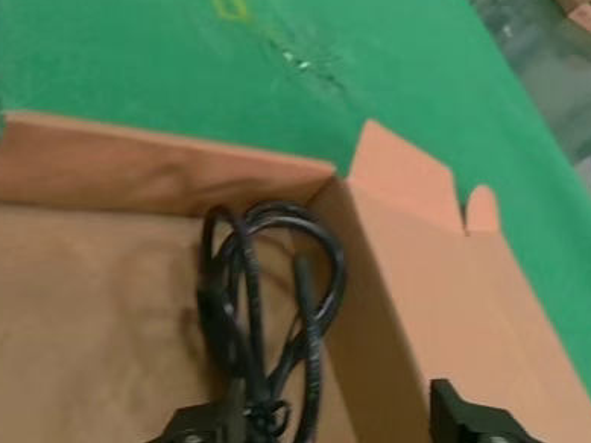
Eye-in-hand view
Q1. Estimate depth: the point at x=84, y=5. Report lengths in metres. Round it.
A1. 0.4

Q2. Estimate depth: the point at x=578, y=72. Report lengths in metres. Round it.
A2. 3.6

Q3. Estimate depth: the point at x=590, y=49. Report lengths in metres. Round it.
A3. 4.1

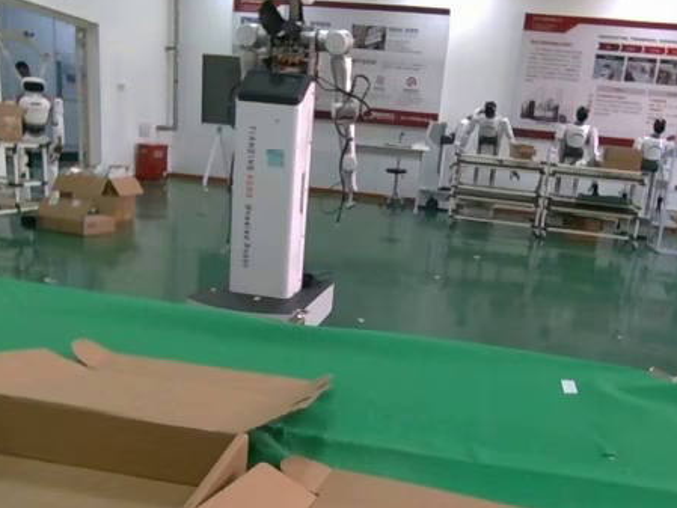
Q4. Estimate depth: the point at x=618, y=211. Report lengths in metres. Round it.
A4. 5.9

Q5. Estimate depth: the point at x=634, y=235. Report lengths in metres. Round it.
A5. 5.9

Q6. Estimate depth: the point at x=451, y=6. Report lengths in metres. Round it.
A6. 6.4

